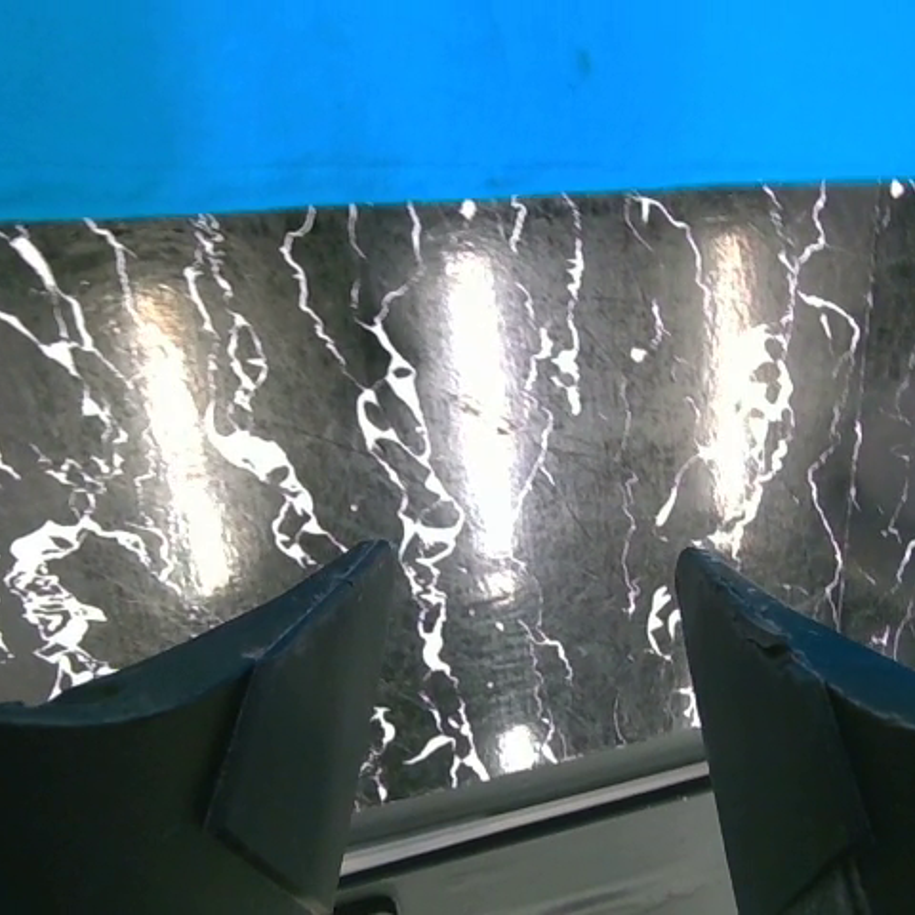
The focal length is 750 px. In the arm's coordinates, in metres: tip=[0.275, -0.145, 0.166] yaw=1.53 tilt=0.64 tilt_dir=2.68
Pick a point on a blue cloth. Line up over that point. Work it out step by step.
Blue cloth: pixel (73, 105)
Spot straight below the gripper: (423, 405)
Gap right in the image ≈ -0.106 m
Gap up in the image ≈ 0.102 m
Image right, in the arm's axes = (cos(yaw), sin(yaw)) = (cos(1.53), sin(1.53)) = (0.041, 0.999)
Image up, in the arm's axes = (-sin(yaw), cos(yaw)) = (-0.999, 0.041)
Move = gap right * image right + gap up * image up = -0.106 * (0.041, 0.999) + 0.102 * (-0.999, 0.041) = (-0.106, -0.102) m
Goal = tip + move = (0.275, -0.145) + (-0.106, -0.102) = (0.169, -0.247) m
Length of the move = sqrt((-0.106)^2 + (-0.102)^2) = 0.147 m
Lined up to begin with (within 0.02 m)? 0.147 >= 0.02, so no
